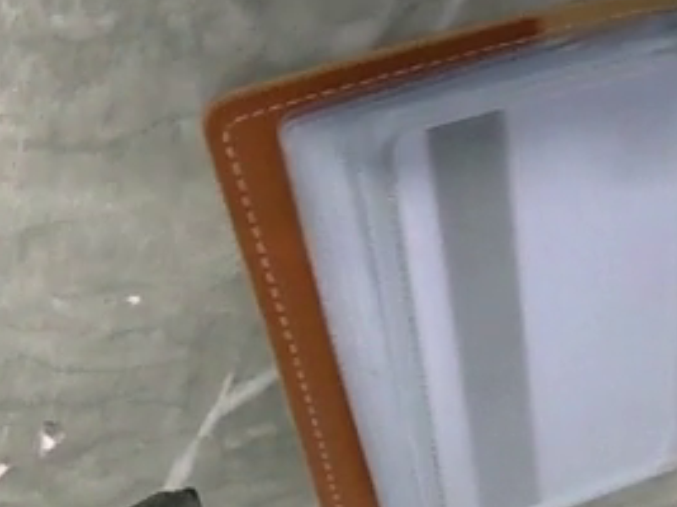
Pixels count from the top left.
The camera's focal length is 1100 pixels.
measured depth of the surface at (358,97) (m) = 0.17
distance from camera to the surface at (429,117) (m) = 0.17
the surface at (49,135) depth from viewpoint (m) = 0.18
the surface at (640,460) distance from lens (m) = 0.22
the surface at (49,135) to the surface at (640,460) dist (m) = 0.13
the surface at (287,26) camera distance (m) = 0.18
